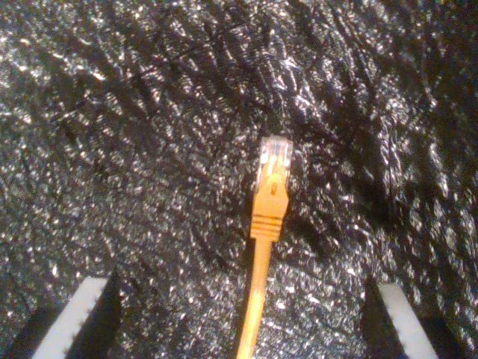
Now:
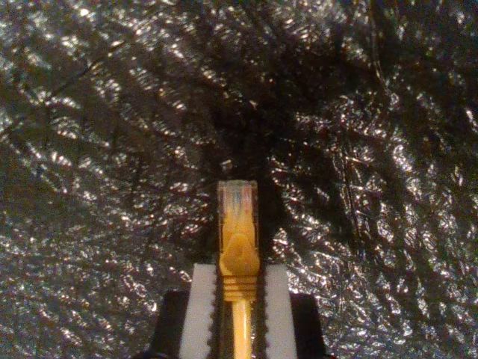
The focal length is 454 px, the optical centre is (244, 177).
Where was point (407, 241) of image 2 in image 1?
[432, 234]
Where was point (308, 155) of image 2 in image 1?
[359, 137]
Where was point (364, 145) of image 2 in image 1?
[407, 138]
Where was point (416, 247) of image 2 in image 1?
[439, 242]
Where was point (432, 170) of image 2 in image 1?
[458, 170]
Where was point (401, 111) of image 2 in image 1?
[438, 115]
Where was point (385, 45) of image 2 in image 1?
[432, 58]
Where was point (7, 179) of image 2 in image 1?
[122, 116]
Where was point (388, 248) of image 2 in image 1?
[416, 237]
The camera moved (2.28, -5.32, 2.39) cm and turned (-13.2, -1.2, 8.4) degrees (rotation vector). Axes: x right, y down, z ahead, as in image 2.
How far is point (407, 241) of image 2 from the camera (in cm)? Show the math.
Same point in image 1: (432, 234)
Lens distortion: small
Without the rotation = (432, 234) rotated by (13.2, 1.2, -8.4) degrees = (443, 100)
Shift in y = 100 - 241 = -141 px
Pixels from centre = 100 - 177 = -77 px
Depth = (focal length · move down - pixels from centre · move ahead) / shift = (454 · (-5.32) - (-77) · 2.39) / (-141) = (-2415.28 - (-184.03)) / (-141) = -2231.25 / (-141) = 15.8 cm
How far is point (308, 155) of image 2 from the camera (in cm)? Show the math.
Same point in image 1: (359, 137)
Lens distortion: small
Without the rotation = (359, 137) rotated by (13.2, 1.2, -8.4) degrees = (360, 9)
Shift in y = 9 - 155 = -146 px
Pixels from centre = 9 - 177 = -168 px
Depth = (focal length · move down - pixels from centre · move ahead) / shift = (454 · (-5.32) - (-168) · 2.39) / (-146) = (-2415.28 - (-401.52)) / (-146) = -2013.76 / (-146) = 13.8 cm
